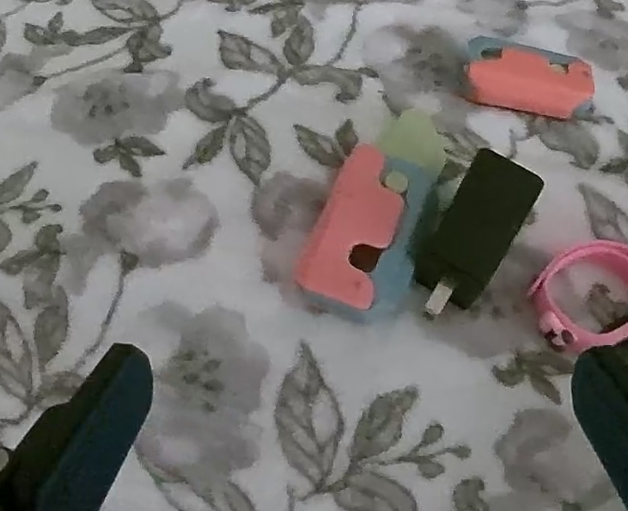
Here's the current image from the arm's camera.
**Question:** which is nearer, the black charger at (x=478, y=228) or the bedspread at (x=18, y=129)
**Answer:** The closer one is the black charger.

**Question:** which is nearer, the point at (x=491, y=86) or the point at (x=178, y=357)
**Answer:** The closer one is the point at (x=178, y=357).

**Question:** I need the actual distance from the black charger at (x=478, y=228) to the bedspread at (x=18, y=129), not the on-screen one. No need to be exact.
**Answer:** 24 cm or so.

